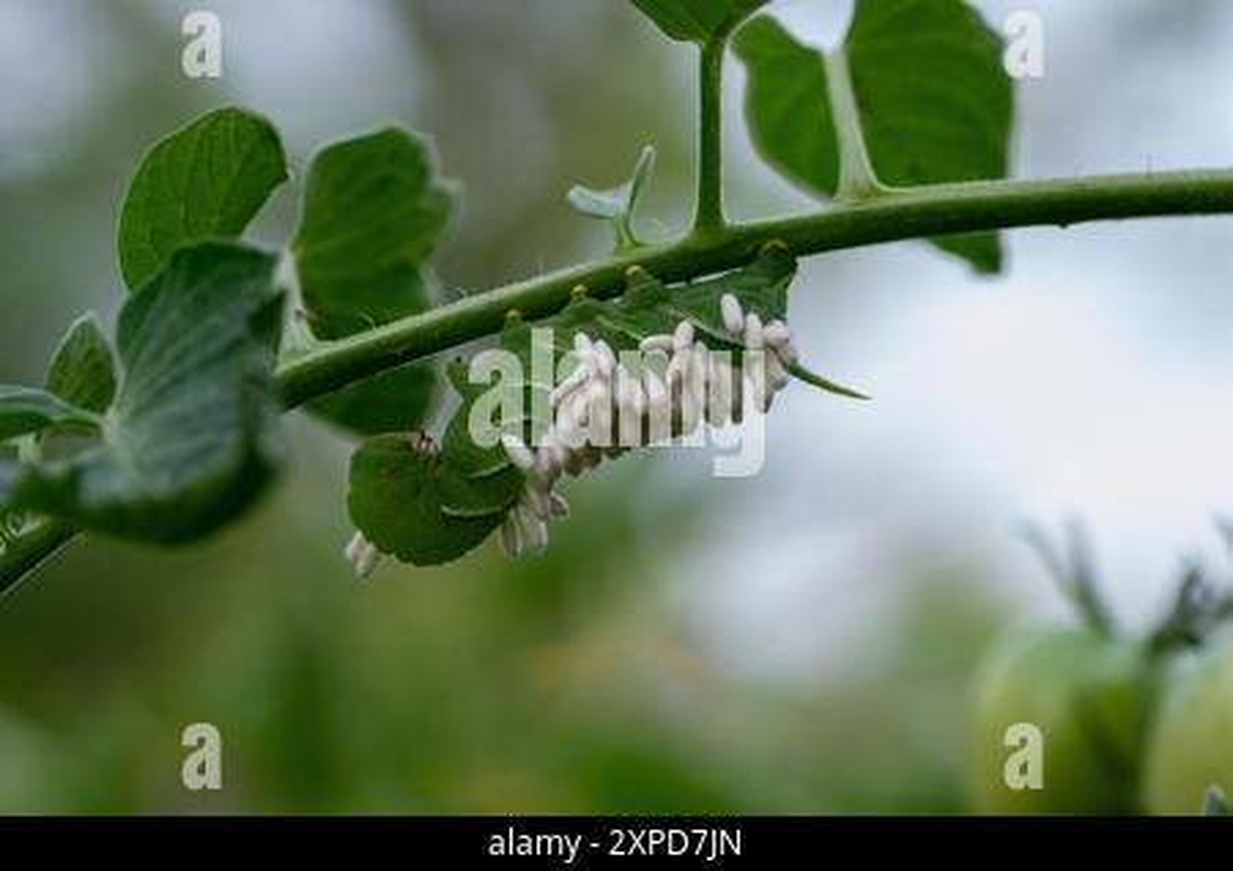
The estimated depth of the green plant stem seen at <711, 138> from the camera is 14.8 inches.
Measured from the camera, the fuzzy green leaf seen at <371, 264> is 17.5 inches away.
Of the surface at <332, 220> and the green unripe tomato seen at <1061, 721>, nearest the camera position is the surface at <332, 220>.
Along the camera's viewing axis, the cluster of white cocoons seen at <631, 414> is 14.1 inches out.
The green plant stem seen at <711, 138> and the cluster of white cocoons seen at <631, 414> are 1.6 inches apart.
